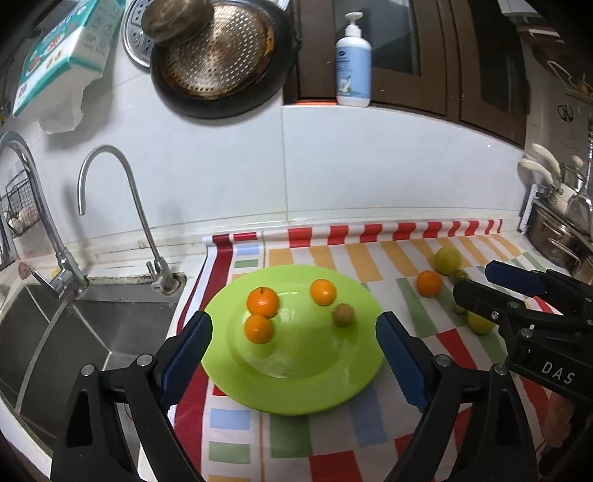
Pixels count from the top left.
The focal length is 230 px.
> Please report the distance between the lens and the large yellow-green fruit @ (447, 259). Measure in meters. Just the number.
0.313
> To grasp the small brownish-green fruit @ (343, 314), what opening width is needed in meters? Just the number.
0.027
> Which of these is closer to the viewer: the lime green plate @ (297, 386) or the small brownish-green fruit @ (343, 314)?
lime green plate
